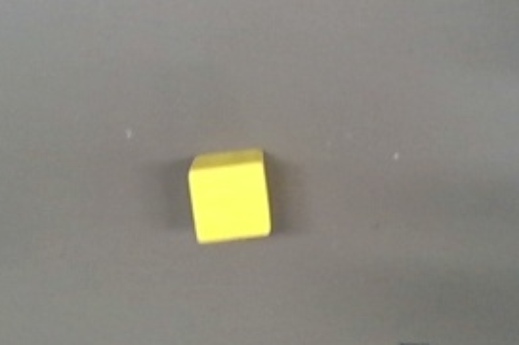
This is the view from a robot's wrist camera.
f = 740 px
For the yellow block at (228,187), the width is 2.0 inches.
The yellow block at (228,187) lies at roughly 19.0 inches from the camera.
